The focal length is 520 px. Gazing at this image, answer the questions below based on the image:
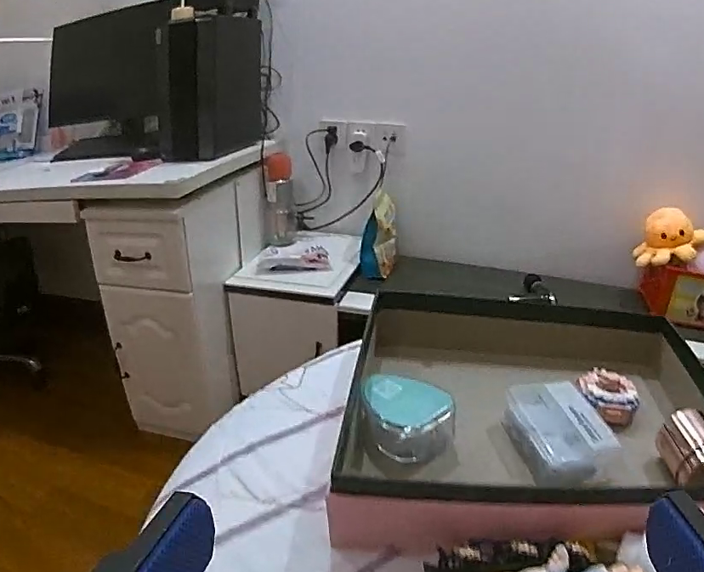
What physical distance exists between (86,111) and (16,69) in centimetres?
68.9

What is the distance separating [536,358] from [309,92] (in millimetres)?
1211

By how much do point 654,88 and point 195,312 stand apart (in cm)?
130.7

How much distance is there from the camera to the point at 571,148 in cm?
130.6

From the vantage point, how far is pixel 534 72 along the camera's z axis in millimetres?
1258

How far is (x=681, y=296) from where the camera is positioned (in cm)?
115.0

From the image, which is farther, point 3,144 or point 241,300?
point 3,144

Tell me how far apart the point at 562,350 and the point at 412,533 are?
0.262 meters

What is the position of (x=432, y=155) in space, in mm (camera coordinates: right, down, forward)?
(216, -369, 1425)

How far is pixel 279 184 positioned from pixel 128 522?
3.191 feet

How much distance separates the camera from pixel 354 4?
1312mm

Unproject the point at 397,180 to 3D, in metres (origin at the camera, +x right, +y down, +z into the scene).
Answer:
(0.125, -0.303, 1.482)

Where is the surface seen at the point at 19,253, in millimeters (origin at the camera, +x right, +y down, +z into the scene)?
(-1198, -148, 1611)

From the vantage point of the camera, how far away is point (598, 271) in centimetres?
140.5

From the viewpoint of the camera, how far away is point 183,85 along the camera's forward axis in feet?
3.886

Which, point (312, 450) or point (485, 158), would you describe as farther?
point (485, 158)

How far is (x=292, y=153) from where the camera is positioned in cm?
152.5

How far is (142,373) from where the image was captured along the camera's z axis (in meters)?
1.319

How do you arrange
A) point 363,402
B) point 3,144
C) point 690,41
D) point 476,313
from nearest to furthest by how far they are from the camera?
point 363,402, point 476,313, point 690,41, point 3,144

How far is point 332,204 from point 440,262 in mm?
362

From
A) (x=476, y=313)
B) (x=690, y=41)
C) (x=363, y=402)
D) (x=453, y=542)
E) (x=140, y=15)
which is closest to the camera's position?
(x=453, y=542)

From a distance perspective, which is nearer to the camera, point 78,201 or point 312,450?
point 312,450

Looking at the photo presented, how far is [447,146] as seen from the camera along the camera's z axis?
1405 mm
